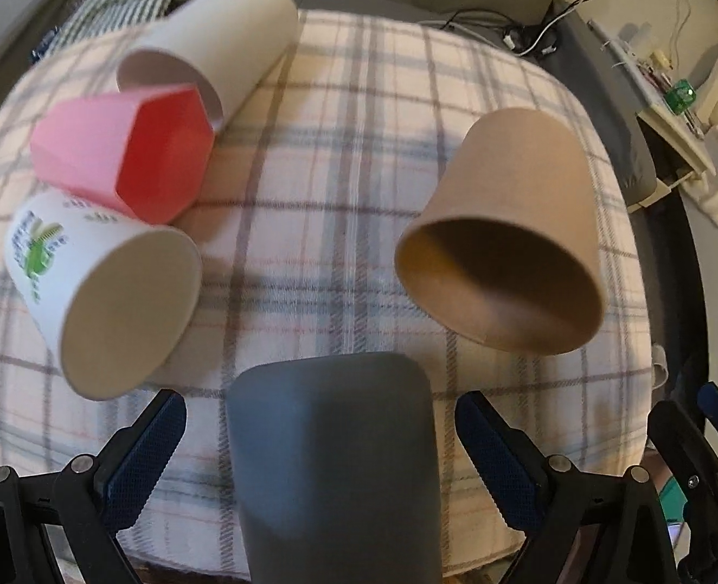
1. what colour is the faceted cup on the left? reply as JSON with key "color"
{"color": "pink"}
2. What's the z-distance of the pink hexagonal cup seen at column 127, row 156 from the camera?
9.3 cm
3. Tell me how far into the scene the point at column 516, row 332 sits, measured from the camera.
15.4 cm
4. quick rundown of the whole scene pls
Several cups lie on their sides on a plaid cloth, most of them grouped on the left and one on the right. Black gripper fingers with dark blue pads reach in from the bottom, with a smooth grey object between them. Cables and some clutter are visible in the background.
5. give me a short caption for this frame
Tipped-over cups on a plaid cloth
